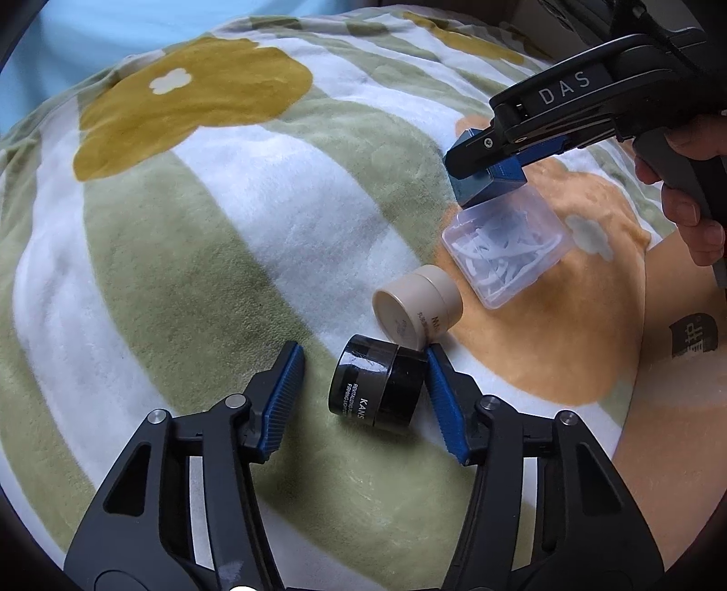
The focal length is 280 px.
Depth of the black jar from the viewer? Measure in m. about 0.094 m
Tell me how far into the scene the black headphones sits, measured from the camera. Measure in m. This photo doesn't show any black headphones.
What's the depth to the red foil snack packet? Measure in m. I can't tell, because I don't see any red foil snack packet.
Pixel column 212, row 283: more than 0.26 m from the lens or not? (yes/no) no
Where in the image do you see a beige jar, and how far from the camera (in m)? column 415, row 309, 0.110 m
